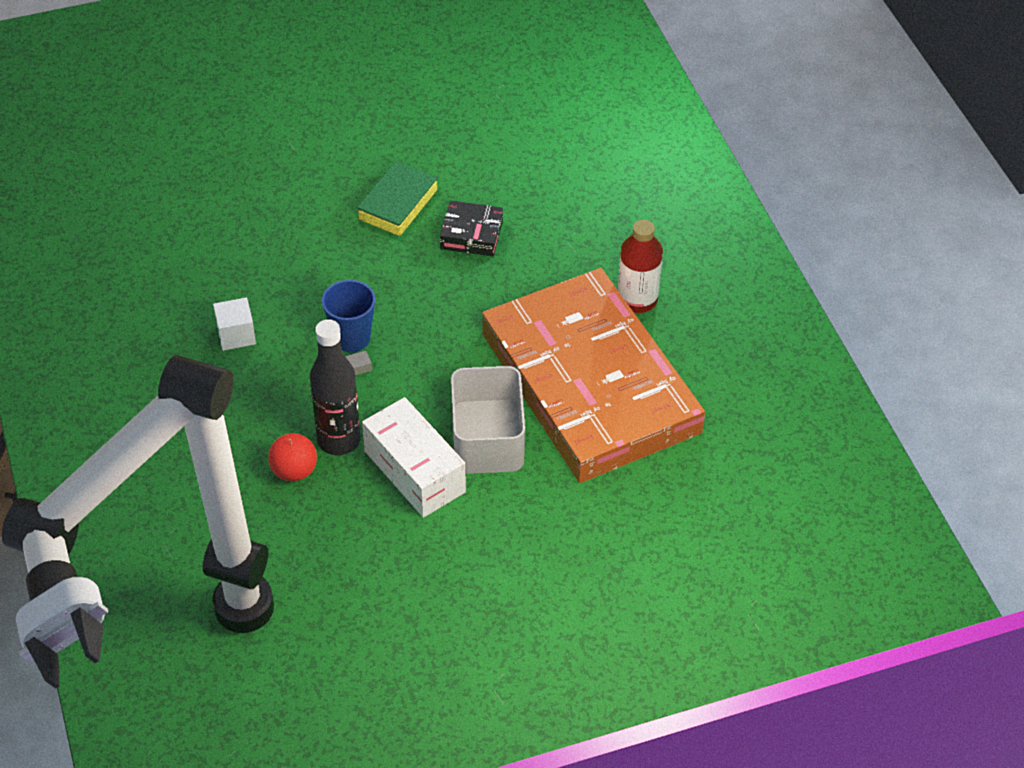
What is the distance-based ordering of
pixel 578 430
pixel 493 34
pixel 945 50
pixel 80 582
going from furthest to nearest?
pixel 945 50
pixel 493 34
pixel 578 430
pixel 80 582

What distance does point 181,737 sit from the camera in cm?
231.4

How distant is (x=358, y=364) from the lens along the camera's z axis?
266.8 centimetres

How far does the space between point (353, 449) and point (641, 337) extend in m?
0.43

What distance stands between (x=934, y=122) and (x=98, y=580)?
257.3cm

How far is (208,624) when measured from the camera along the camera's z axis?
241.6 centimetres

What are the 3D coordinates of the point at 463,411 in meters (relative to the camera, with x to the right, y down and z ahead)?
(-0.067, 0.038, 2.633)

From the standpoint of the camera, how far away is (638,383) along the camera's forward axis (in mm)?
2607

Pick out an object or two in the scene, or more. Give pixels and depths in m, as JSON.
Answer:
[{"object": "block", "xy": [234, 324], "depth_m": 2.671}, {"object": "box", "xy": [414, 457], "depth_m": 2.502}]

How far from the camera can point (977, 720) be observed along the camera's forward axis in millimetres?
2319

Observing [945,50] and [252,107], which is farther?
[945,50]

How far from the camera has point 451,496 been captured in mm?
2533

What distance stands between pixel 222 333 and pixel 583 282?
1.705ft

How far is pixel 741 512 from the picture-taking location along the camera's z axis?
2.53 m

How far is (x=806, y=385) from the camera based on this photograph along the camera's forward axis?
2.67 meters

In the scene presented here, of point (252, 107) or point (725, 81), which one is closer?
point (252, 107)

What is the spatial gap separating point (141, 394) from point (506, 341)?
517 mm

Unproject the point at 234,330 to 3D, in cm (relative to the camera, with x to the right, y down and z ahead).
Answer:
(-39.2, -7.6, 267.7)
